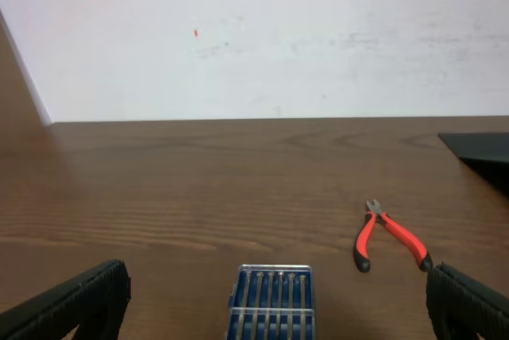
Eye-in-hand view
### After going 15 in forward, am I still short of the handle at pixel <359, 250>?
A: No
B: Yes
A

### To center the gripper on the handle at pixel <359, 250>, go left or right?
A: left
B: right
B

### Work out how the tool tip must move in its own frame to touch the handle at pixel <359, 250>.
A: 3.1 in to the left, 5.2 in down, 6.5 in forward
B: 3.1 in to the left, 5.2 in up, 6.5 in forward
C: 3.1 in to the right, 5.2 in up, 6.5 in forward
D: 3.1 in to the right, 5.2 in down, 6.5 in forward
D

